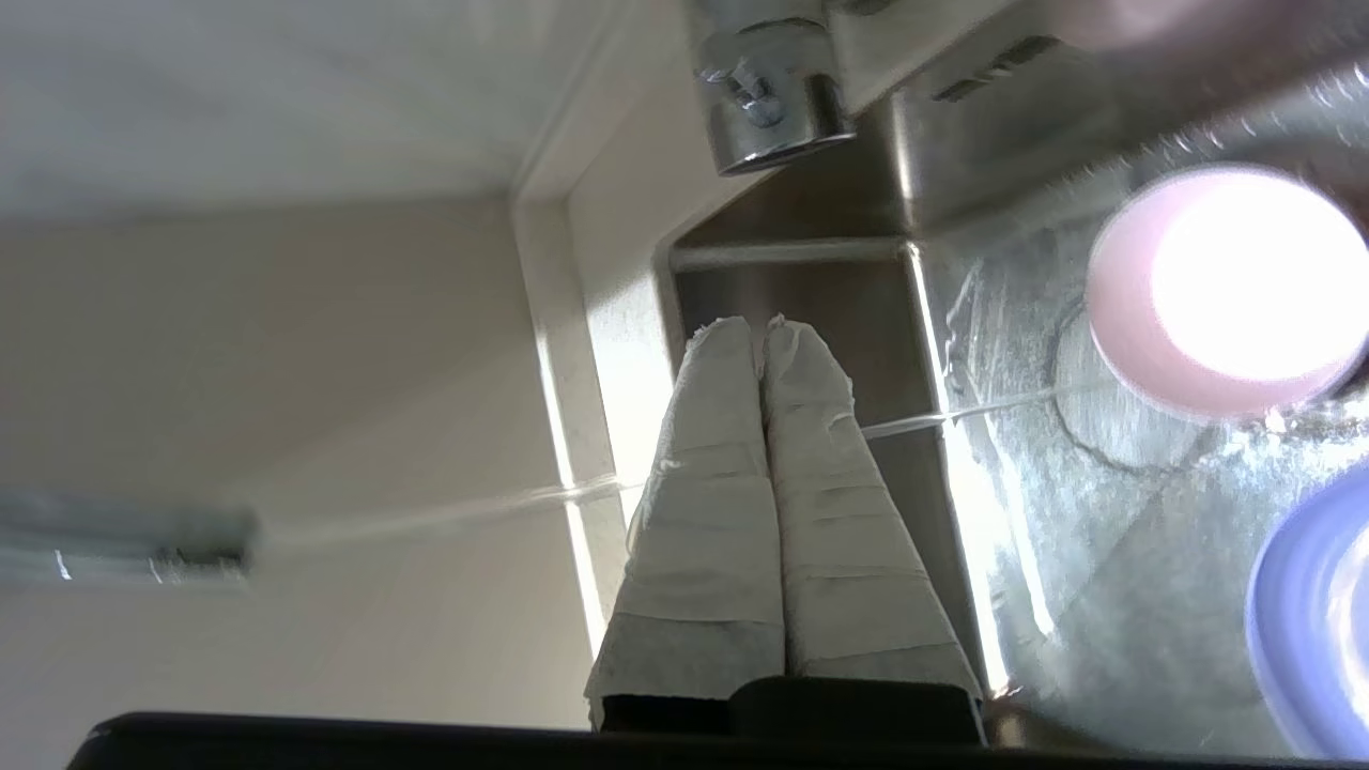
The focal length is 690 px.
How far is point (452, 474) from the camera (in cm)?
61.8
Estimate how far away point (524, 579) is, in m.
0.642
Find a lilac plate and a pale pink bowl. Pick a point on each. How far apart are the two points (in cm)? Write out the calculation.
Lilac plate: pixel (1320, 610), depth ≈ 33.2 cm
Pale pink bowl: pixel (1219, 289), depth ≈ 35.2 cm
Offset in the image plane ≈ 16.3 cm
Depth offset = 35.2 − 33.2 = 2.0 cm
Straight-line distance = √(offset in the image plane² + depth offset²) = √(16.3² + 2.0²) = 16.4 cm
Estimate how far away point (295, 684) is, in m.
0.560
